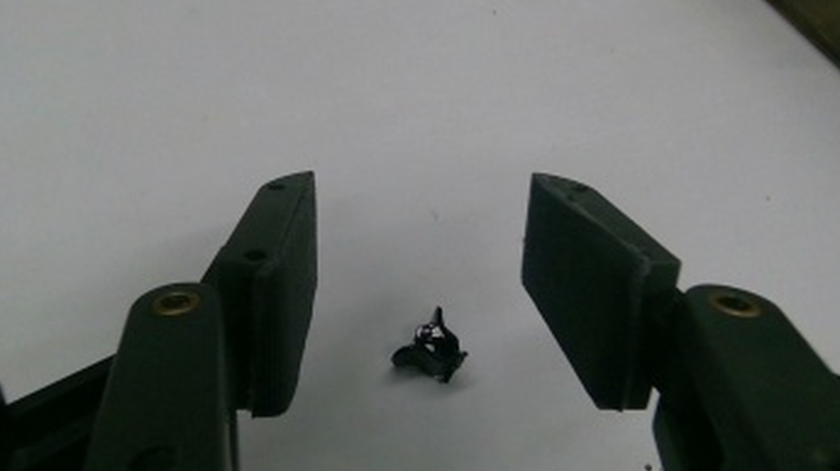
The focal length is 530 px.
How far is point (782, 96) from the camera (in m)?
0.200
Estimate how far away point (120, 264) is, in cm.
12.7
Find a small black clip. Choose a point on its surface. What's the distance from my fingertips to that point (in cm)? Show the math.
Where the fingertips would meet: at (431, 247), depth ≈ 11.4 cm
Small black clip: at (438, 355), depth ≈ 11.9 cm
Forward = object depth - fingertip depth = 11.9 - 11.4 = 0.5 cm
Right of the fingertips ≈ 0.2 cm
Down from the fingertips ≈ 2.4 cm
Straight-line distance = sqrt(forward^2 + right^2 + down^2) = sqrt(0.5^2 + 0.2^2 + 2.4^2) = 2.5 cm
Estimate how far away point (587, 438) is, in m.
0.121
